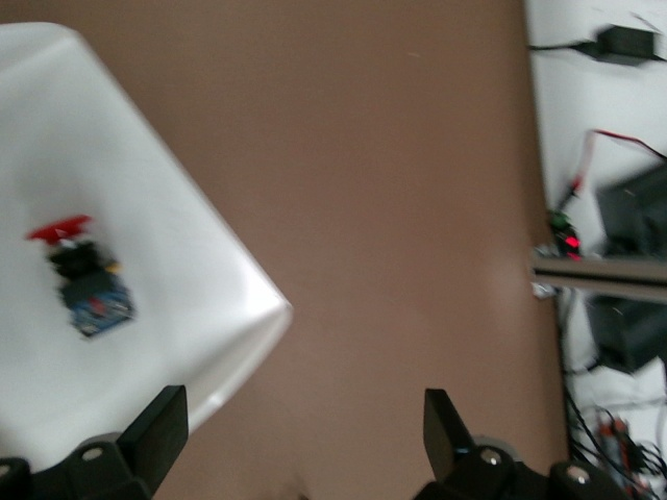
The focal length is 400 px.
- What's the distance to the button at [63, 228] from the camera position? Report lengths in mm.
- 255 mm
- What's the distance to the drawer floor at [188, 240] from the camera position? Report lengths in mm.
- 335 mm
- What's the distance to pixel [601, 121] from the camera position? Report lengths in mm.
- 641 mm
